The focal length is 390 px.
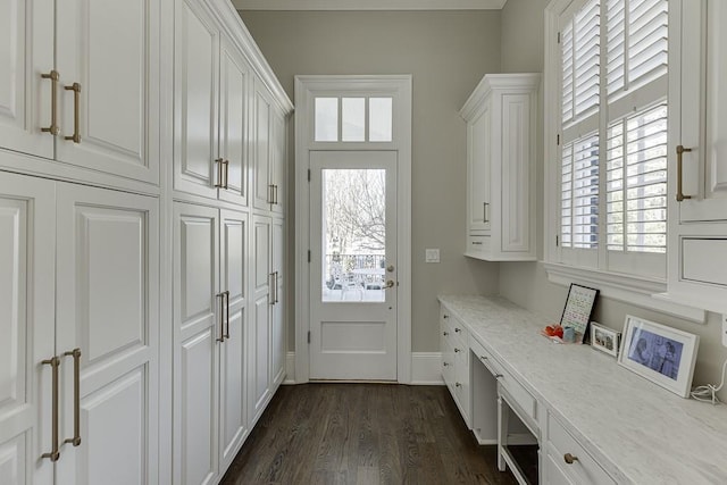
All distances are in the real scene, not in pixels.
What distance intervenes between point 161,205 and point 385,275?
2.34m

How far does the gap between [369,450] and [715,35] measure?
2.49 m

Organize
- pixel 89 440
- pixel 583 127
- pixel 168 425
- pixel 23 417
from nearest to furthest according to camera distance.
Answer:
pixel 23 417 < pixel 89 440 < pixel 168 425 < pixel 583 127

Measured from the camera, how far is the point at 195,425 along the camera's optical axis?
67.2 inches

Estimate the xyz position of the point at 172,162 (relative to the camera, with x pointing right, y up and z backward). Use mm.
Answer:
(-733, 305, -1484)

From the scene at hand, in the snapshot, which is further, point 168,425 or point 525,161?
point 525,161

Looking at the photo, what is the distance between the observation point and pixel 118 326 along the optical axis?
1.17m

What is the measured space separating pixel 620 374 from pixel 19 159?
2.01 meters

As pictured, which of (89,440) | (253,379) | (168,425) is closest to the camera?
(89,440)

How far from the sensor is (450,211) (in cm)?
350

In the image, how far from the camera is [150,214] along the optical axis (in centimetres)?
134

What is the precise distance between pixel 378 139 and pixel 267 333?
1.92m

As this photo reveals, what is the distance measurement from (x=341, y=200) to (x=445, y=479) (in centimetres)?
228

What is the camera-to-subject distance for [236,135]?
2.21m

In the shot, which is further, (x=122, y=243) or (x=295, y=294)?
(x=295, y=294)

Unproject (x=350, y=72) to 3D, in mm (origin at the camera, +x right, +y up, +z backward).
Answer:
(-118, 1537, -3496)

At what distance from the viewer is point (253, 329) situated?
255 cm

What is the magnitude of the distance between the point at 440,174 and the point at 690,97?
2.41 meters

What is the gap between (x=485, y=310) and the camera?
2809 mm

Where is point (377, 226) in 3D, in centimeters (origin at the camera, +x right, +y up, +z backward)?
(13, 14, -351)

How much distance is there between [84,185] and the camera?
1023 millimetres

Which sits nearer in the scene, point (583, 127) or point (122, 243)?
point (122, 243)

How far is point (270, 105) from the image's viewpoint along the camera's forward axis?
116 inches
